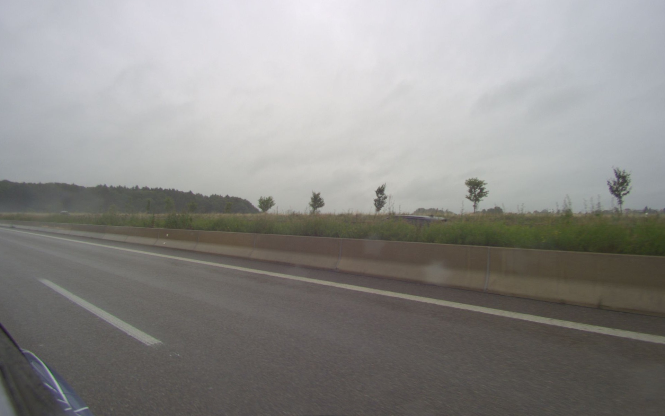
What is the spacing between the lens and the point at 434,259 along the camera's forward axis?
22.9 feet

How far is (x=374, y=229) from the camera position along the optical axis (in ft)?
27.7

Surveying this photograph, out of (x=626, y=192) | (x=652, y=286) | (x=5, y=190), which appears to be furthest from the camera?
(x=626, y=192)

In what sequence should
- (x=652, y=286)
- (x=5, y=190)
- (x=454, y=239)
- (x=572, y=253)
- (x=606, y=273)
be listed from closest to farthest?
(x=5, y=190), (x=652, y=286), (x=606, y=273), (x=572, y=253), (x=454, y=239)

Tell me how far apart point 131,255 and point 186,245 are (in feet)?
6.31

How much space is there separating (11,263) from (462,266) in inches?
509

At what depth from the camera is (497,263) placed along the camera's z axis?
617 cm

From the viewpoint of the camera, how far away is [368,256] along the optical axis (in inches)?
315

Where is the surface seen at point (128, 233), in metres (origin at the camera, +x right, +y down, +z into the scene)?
(-10.23, 1.34, 17.75)

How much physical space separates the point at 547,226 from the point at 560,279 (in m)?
1.23

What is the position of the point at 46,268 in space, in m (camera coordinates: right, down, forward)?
(-7.59, 1.63, 9.33)

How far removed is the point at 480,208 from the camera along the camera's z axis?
90.7 feet

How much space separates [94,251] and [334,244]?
10.9m

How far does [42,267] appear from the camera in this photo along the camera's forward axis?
9.72 meters

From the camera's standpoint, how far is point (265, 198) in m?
50.8

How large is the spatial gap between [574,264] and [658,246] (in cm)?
108

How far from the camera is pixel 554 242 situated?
5.82 metres

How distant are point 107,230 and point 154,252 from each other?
8.53 m

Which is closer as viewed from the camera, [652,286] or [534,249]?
[652,286]

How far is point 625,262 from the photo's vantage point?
507 centimetres

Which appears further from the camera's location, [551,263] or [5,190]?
[551,263]

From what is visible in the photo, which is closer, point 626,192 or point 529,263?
point 529,263

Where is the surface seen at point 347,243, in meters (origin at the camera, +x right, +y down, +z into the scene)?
(0.50, 0.88, 8.57)
